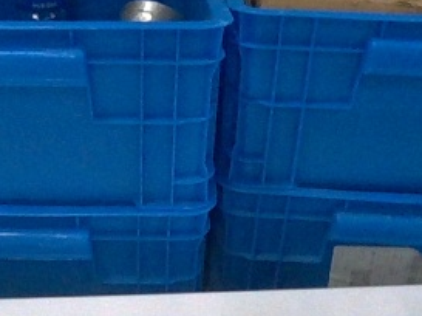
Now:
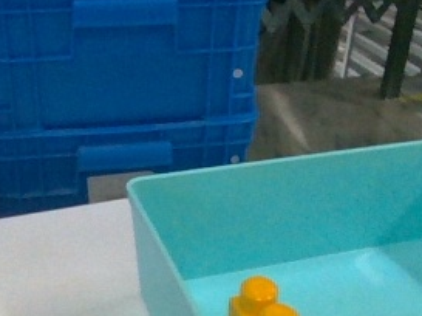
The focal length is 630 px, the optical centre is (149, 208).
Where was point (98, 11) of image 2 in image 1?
[400, 56]
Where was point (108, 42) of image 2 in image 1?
[400, 93]
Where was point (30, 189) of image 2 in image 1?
[265, 251]
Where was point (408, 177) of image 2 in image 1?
out of view
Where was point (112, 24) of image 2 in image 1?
[413, 72]
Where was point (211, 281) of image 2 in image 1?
out of view
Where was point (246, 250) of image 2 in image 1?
out of view
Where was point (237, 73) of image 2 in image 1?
out of view
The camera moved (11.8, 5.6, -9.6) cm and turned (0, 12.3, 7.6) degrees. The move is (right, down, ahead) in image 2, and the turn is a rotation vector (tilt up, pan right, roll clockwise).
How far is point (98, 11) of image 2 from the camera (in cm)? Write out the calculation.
Same point in image 1: (400, 56)
Lens distortion: small
With the camera's turn undone = (400, 56) rotated by (0, -12.3, -7.6) degrees = (233, 43)
Shift in x = 233 - 98 = 135 px
Pixels from centre = 233 - 149 = 84 px
Depth = (focal length × move right - pixels from centre × move ahead) / shift = (630 × 11.8 - 84 × (-9.6)) / 135 = (7434 - (-806.4)) / 135 = 8240.4 / 135 = 61.0 cm
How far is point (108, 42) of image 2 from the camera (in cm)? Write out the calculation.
Same point in image 1: (400, 93)
Lens distortion: small
With the camera's turn undone = (400, 93) rotated by (0, -12.3, -7.6) degrees = (238, 78)
Shift in x = 238 - 108 = 130 px
Pixels from centre = 238 - 149 = 89 px
Depth = (focal length × move right - pixels from centre × move ahead) / shift = (630 × 11.8 - 89 × (-9.6)) / 130 = (7434 - (-854.4)) / 130 = 8288.4 / 130 = 63.8 cm
